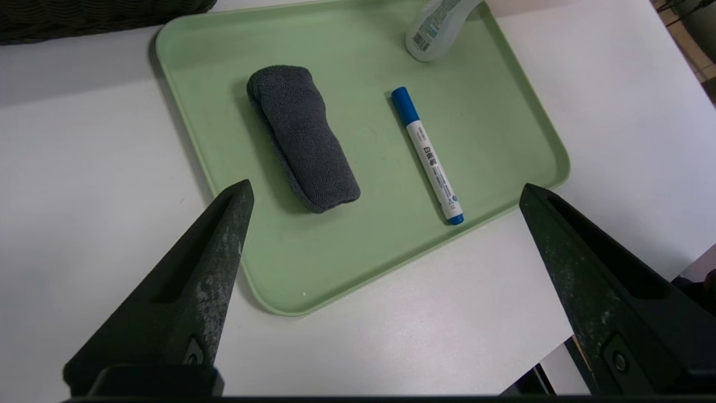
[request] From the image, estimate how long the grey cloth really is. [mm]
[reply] 126 millimetres
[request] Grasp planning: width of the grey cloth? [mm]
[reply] 46 millimetres
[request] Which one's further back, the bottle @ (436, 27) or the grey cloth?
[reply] the bottle
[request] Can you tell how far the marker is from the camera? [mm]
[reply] 355 millimetres
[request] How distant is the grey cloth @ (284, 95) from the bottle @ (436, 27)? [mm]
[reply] 175 millimetres
